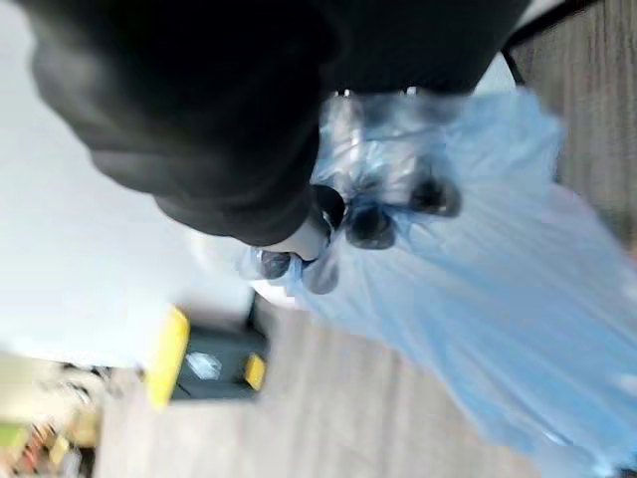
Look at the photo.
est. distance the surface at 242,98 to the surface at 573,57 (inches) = 36.4
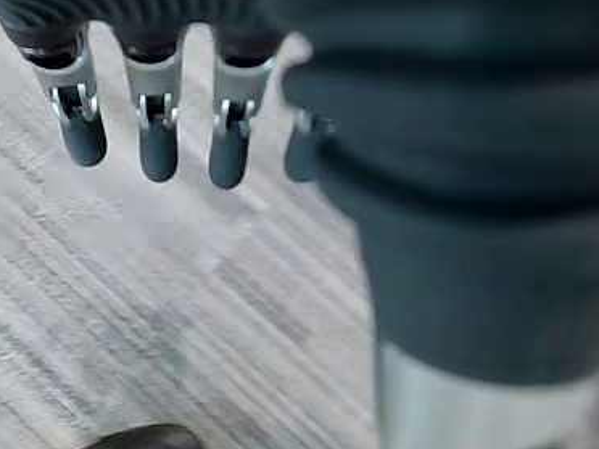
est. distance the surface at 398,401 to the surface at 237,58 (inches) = 3.5
